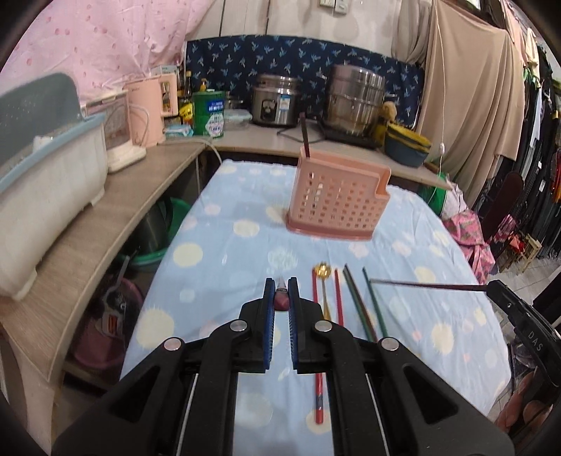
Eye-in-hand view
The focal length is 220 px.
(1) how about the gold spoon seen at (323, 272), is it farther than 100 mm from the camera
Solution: yes
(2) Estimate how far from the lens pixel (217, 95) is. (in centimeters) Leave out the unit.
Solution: 64.4
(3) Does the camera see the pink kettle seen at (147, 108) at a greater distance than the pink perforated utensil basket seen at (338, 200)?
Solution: yes
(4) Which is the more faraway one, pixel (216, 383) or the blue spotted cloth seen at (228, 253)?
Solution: blue spotted cloth seen at (228, 253)
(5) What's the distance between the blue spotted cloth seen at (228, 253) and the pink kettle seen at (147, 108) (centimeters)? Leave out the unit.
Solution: 55.4
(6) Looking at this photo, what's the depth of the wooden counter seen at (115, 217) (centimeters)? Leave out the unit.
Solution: 31.2
